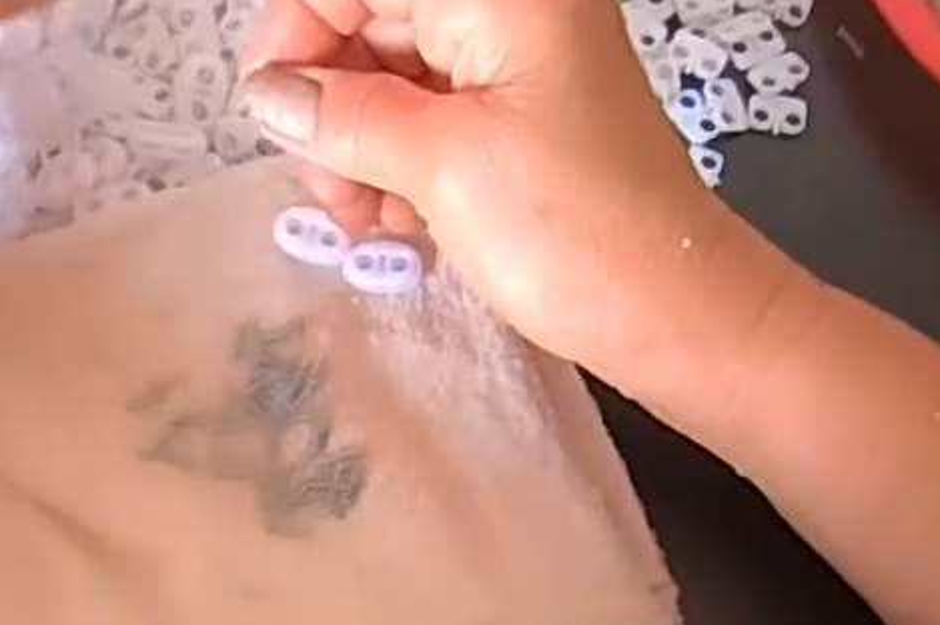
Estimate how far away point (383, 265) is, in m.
0.317
